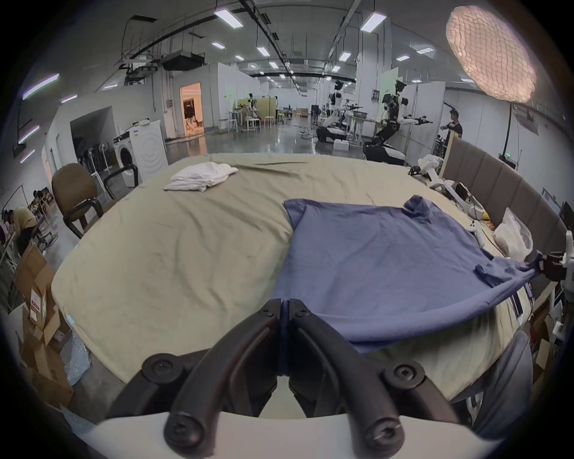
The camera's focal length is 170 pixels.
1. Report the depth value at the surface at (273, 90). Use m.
5.185
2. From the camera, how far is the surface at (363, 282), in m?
0.278
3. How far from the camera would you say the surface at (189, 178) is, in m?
0.585
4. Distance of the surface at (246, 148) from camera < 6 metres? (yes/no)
yes
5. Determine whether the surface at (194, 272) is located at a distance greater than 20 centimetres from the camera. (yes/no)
yes
